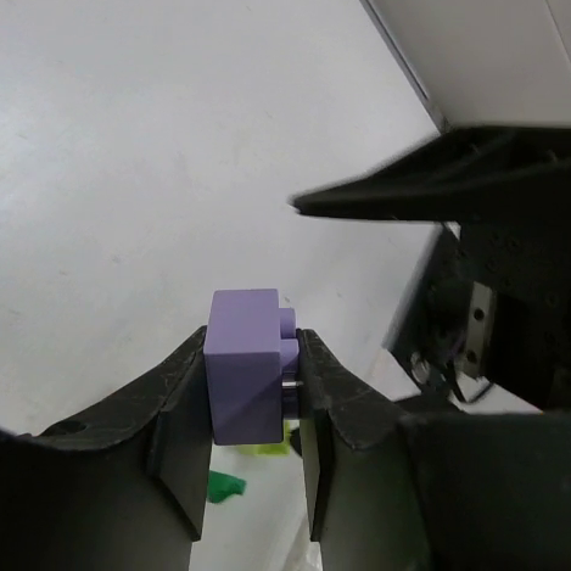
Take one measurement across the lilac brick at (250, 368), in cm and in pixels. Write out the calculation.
True size ~ 4.5 cm
Endpoints: (250, 290), (250, 443)
Apparent size = 443 - 290 = 153 px
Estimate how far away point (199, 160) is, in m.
0.359
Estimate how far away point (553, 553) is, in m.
0.028
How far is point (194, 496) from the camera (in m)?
0.099
